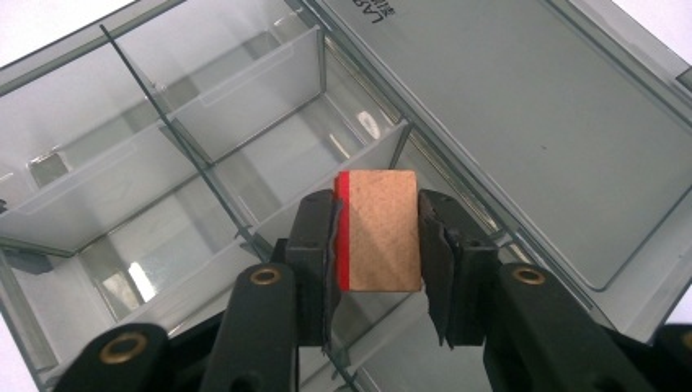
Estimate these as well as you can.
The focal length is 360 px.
[request] Need to know the nearer one: the red-edged wooden block or the point at (658, 40).
[reply] red-edged wooden block
[request] What is the distance between the camera and the point at (35, 232), in centimeters? Leave out the unit.
[reply] 11.6
